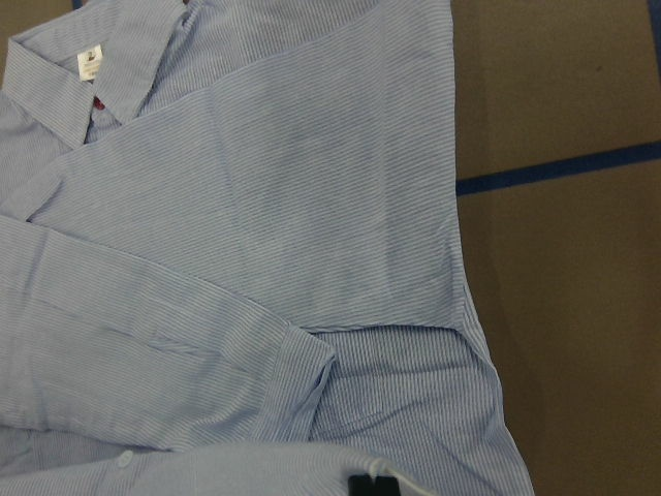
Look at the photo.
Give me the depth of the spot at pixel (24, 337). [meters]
Its depth is about 0.422 meters.
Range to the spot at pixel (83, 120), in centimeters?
39.1 centimeters.
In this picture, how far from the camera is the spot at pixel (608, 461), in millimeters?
About 278 millimeters.
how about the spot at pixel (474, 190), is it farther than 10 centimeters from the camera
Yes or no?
yes
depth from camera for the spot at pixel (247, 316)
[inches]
It's 13.6 inches away.
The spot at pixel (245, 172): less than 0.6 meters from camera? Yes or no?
yes
